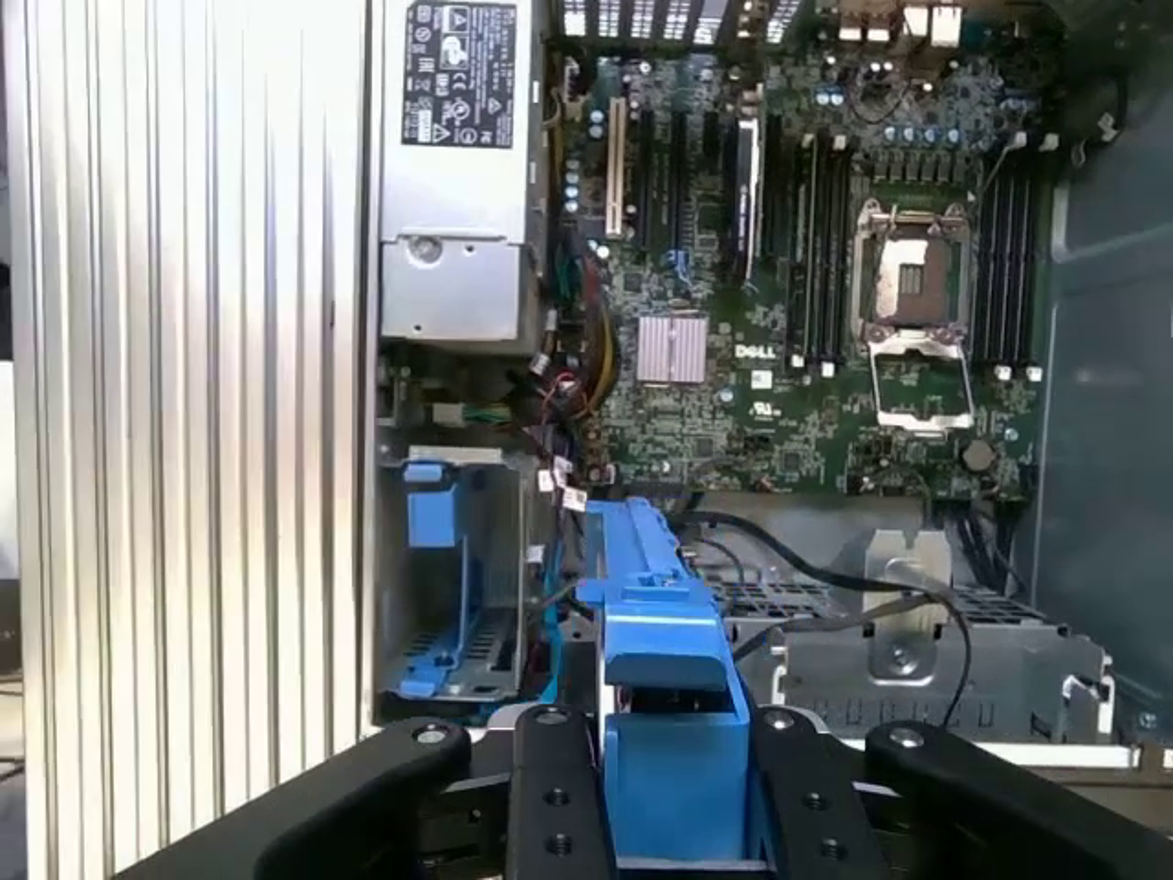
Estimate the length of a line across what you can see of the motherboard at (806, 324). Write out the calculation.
Actual size ≈ 29.2 cm
Opposite edges: (806, 48), (806, 492)
Apparent size = 492 − 48 = 444 px
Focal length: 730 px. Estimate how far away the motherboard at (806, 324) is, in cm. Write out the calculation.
Depth = focal length × actual size / apparent size = 730 × 29.2 / 444 = 48.0 cm
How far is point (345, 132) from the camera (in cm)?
50.5
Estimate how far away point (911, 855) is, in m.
0.107
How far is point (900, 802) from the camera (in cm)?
10.7
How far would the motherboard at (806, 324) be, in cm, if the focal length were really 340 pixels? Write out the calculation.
Depth = focal length × actual size / apparent size = 340 × 29.2 / 444 = 22.4 cm
